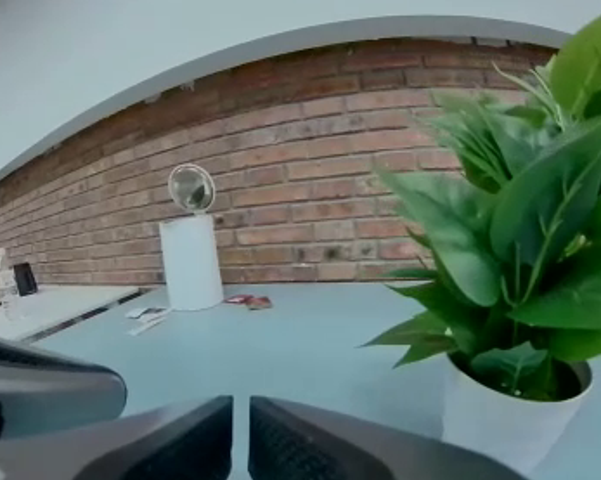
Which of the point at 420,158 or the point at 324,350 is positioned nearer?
the point at 324,350

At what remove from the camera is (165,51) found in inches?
24.23

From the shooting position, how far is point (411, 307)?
50.1cm

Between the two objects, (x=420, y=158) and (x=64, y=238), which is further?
(x=64, y=238)

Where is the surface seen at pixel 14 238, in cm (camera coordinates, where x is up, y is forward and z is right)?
(6.7, 96.9, -163.6)

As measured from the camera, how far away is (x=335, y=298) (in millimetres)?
585

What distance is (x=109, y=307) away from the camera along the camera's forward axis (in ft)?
2.295

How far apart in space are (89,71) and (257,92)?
61.0cm

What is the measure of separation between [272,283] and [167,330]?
14.72 inches

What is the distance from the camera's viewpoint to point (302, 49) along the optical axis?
25.86 inches

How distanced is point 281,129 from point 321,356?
0.615 m

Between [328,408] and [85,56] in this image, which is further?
[85,56]

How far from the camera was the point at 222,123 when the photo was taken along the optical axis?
748 millimetres

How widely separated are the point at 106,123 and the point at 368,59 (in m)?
0.928

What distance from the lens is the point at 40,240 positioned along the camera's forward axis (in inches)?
36.32

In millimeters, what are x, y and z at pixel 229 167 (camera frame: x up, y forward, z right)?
(222, 758, -206)

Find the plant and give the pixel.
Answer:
[549, 233]

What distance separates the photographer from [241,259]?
2.552 feet
